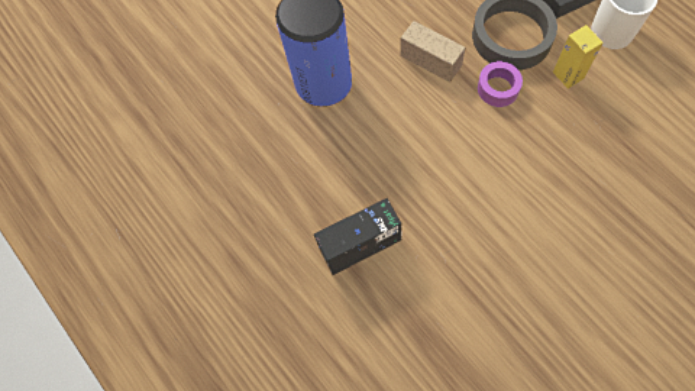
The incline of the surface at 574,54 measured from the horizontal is 90 degrees.
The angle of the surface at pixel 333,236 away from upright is 90 degrees.
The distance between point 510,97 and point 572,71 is 7 cm.
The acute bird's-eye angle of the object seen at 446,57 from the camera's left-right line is 34 degrees.
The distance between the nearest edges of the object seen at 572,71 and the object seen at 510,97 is 5 cm.
